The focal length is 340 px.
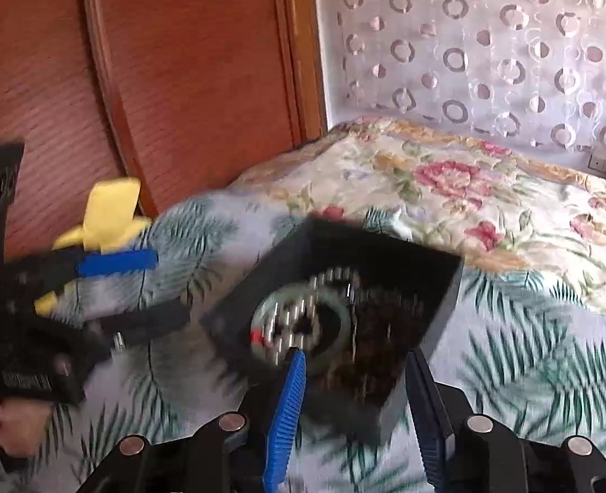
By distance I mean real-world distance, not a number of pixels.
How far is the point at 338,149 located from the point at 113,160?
2.365 feet

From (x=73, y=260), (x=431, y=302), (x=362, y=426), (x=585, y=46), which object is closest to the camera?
(x=362, y=426)

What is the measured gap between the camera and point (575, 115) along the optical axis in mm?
1264

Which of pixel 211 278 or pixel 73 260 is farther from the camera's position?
pixel 211 278

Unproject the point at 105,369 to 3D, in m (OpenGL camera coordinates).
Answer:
(-0.179, -0.102, -0.251)

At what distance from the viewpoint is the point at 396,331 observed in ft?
0.711

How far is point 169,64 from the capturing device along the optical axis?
0.820 metres

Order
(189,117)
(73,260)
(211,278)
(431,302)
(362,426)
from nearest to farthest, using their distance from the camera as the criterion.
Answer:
(362,426) < (73,260) < (431,302) < (211,278) < (189,117)

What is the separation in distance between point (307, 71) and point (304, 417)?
7.039 ft

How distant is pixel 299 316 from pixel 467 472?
0.186 metres

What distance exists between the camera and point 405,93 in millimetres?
1855

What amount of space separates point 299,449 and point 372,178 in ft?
2.994

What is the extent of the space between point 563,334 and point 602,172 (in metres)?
1.860

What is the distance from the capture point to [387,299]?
0.783 feet

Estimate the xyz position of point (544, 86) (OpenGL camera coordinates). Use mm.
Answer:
(1208, 883, -1303)

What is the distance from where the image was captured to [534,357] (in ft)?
0.611

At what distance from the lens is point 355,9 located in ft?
5.613

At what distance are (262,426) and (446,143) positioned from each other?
50.75 inches

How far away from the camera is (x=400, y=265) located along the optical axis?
23.6cm

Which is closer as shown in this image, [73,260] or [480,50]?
[73,260]

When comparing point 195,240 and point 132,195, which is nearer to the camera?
point 195,240

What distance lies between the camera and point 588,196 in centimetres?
79.6

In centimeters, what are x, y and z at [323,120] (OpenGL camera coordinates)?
(12.0, 88.5, -228.6)
